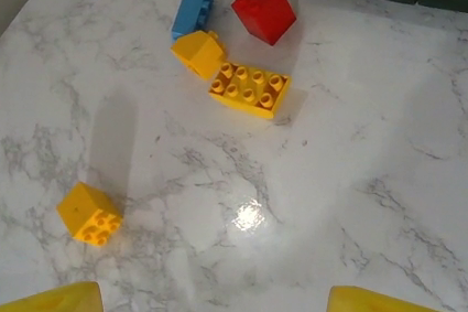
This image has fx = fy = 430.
In the camera image, which way should you move to go from the loose blue brick at (192, 6) toward the lone yellow cube at (89, 212), right or left?
Left.
Suppose the lone yellow cube at (89, 212) gets flicked horizontally so it crosses the whole picture before leaving. Does it go left or right?
Right.
To help someone find the loose blue brick at (192, 6), should I tell them to look left of the loose red brick at (264, 10) in the image?
Yes.
